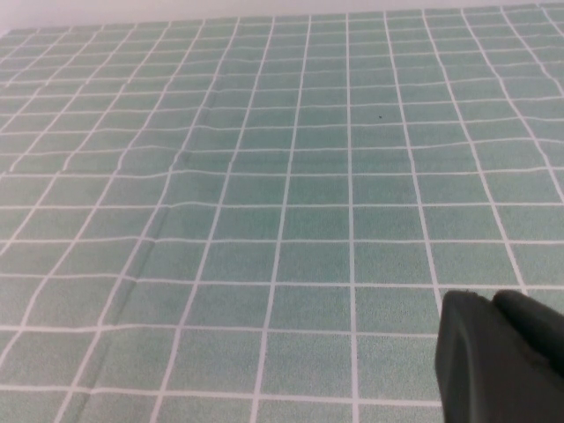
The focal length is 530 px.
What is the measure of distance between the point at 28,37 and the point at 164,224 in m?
0.495

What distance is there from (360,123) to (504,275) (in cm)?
19.0

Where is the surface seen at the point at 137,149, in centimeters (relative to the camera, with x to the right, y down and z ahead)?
(-11.7, -5.8, 44.0)

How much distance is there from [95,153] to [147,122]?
0.197ft

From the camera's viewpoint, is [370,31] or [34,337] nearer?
[34,337]

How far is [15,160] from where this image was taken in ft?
1.460

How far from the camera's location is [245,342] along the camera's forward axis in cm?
26.9

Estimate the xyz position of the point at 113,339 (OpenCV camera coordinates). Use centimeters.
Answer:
(-8.6, 6.3, 28.0)

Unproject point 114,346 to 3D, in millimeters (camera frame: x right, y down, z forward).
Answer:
(-85, 66, 276)

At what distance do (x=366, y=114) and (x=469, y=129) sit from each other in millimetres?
84

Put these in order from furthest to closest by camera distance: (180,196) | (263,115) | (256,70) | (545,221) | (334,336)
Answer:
(256,70)
(263,115)
(180,196)
(545,221)
(334,336)

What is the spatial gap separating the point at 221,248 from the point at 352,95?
21.9cm

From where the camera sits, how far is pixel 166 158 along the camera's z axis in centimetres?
42.3

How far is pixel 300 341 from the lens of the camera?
0.265 m

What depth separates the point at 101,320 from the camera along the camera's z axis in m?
0.291

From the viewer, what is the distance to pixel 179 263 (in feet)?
1.056

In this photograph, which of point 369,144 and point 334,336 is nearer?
point 334,336

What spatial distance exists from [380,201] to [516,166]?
0.098 metres

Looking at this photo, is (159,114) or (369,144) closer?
(369,144)

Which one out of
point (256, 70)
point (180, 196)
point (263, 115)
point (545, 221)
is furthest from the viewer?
point (256, 70)

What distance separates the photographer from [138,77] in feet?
1.839

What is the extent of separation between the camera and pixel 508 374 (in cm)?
7.5

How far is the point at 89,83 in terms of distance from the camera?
56.2 centimetres
